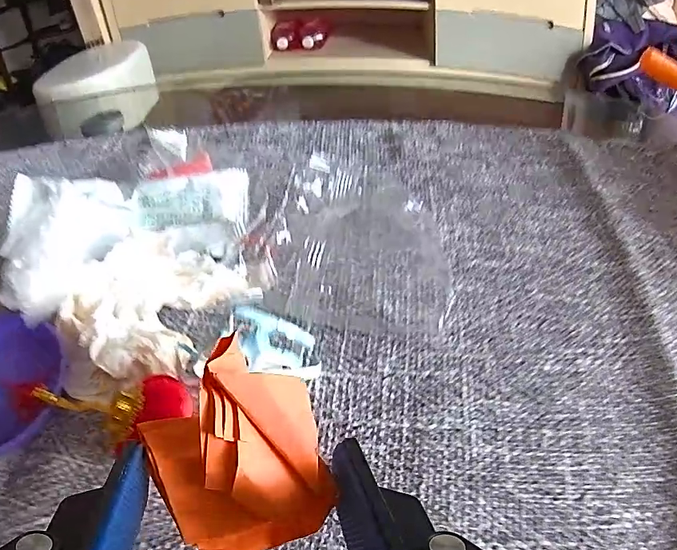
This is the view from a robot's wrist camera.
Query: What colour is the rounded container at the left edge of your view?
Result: It is purple.
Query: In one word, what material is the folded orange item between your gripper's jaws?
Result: Paper
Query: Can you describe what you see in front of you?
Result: My gripper is at a piece of folded orange paper above a grey woven fabric surface, with clear plastic, crumpled white material and other clutter to the left and a cabinet in the background.
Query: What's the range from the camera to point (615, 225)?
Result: 0.264 metres
